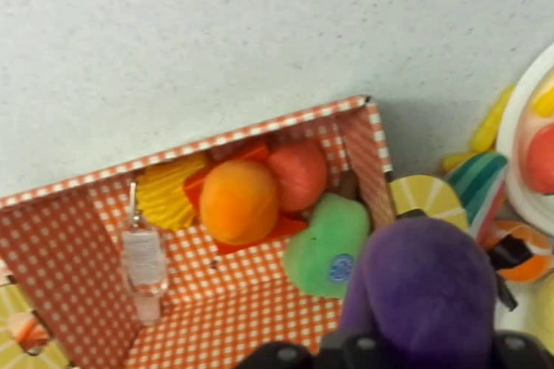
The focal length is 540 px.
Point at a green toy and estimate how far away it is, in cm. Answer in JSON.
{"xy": [327, 245], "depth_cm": 39.0}
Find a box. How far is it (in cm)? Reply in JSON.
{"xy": [46, 271], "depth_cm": 38.7}
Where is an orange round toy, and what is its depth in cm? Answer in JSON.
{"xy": [239, 201], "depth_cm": 34.0}
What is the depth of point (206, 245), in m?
0.46
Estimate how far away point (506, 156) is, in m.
0.40
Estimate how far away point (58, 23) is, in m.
0.38
